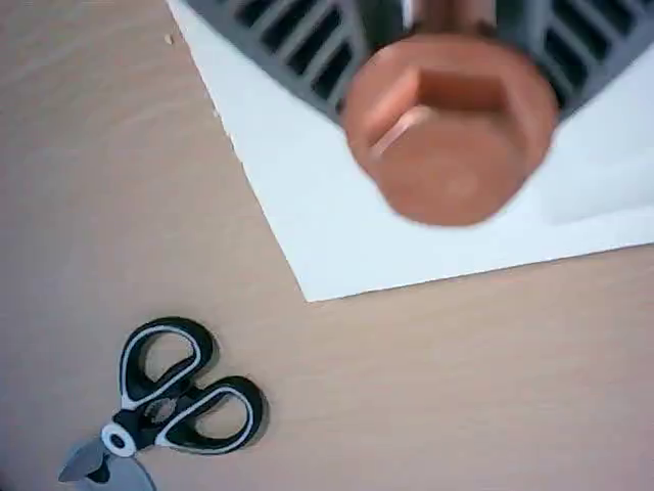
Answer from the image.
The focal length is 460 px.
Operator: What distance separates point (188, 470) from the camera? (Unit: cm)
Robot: Approximately 26.9 centimeters.
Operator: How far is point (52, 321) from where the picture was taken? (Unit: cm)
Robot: Approximately 28.4 centimeters.
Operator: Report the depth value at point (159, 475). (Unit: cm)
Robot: Approximately 27.5 centimeters.
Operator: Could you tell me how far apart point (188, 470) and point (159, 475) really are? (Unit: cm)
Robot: Approximately 2.0 centimeters.
